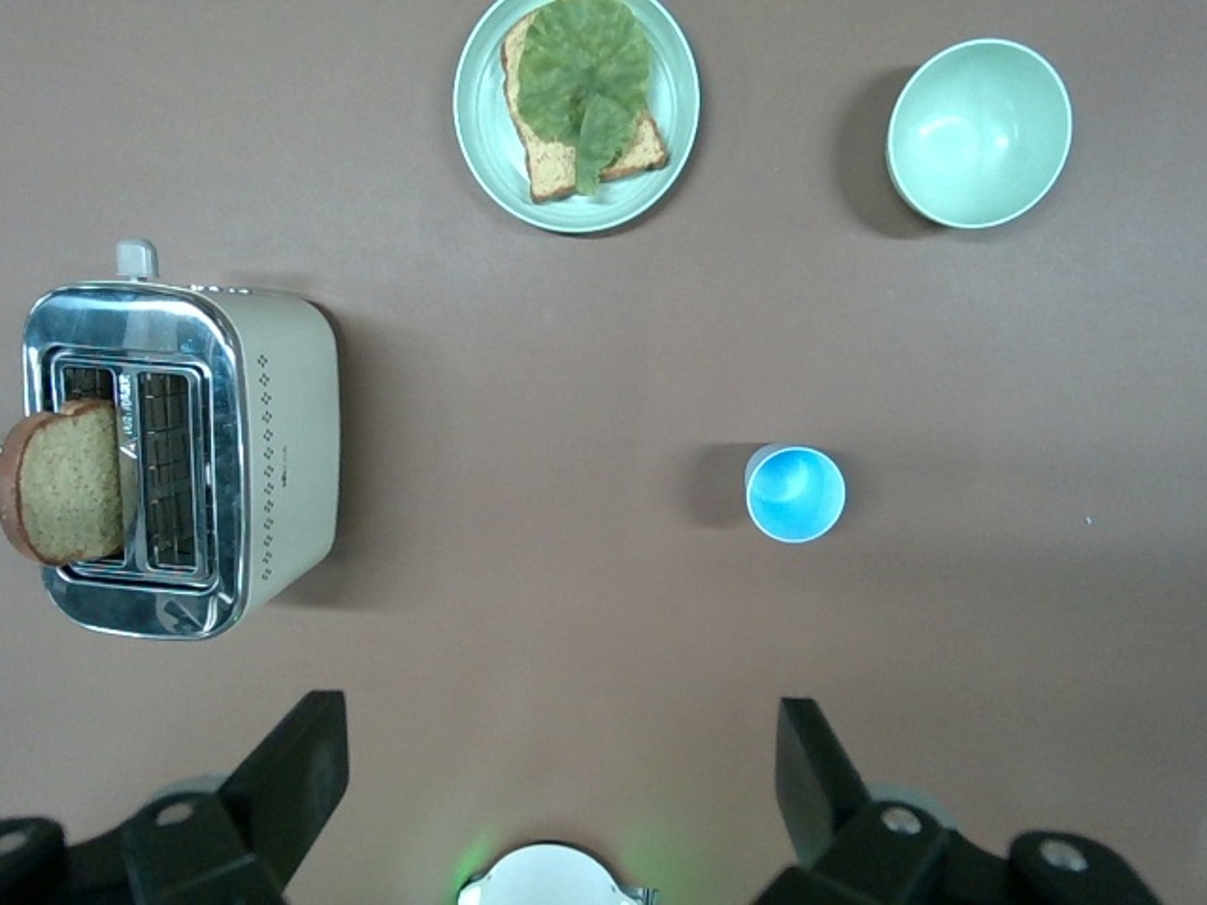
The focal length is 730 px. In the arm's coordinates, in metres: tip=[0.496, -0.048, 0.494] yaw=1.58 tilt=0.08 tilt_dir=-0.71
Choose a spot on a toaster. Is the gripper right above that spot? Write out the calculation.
Toaster: pixel (219, 378)
Spot straight below the gripper: (627, 448)
Gap right in the image ≈ -0.267 m
Gap up in the image ≈ 0.073 m
Image right, in the arm's axes = (cos(yaw), sin(yaw)) = (cos(1.58), sin(1.58)) = (-0.009, 1.000)
Image up, in the arm's axes = (-sin(yaw), cos(yaw)) = (-1.000, -0.009)
Move = gap right × image right + gap up × image up = -0.267 × (-0.009, 1.000) + 0.073 × (-1.000, -0.009) = (-0.071, -0.268) m
Target = tip + move = (0.496, -0.048) + (-0.071, -0.268) = (0.425, -0.316) m
Length of the move = √((-0.071)² + (-0.268)²) = 0.277 m
Lined up (within 0.02 m)? 0.277 ≥ 0.02, so no
